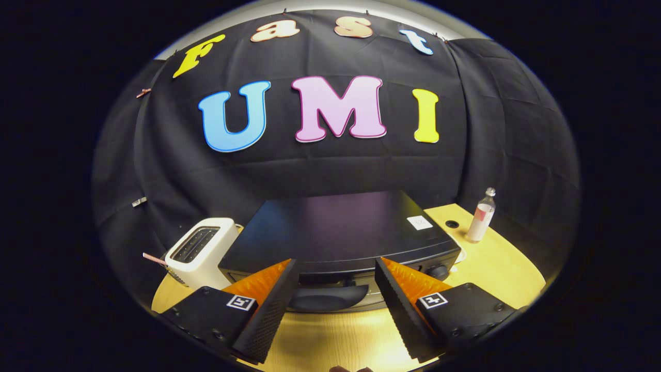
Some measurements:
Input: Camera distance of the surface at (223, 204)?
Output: 62.9 cm
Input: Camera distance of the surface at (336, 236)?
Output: 22.3 cm
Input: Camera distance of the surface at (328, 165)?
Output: 65.6 cm
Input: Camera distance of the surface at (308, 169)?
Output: 64.7 cm
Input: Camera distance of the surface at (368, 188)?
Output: 72.4 cm
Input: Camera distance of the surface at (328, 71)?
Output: 50.8 cm
